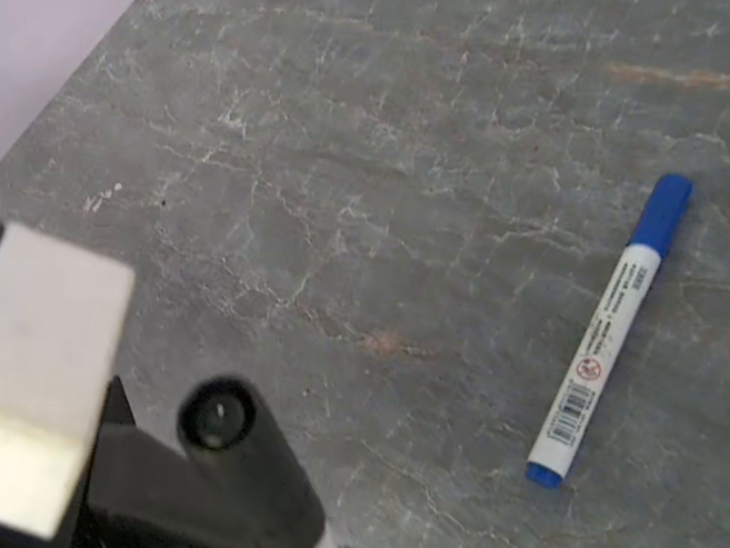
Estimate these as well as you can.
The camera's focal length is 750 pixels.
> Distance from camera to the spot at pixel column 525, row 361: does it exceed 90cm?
No.
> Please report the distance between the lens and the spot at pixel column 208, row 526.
15.7cm.
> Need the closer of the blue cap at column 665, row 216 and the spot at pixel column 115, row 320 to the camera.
The spot at pixel column 115, row 320.
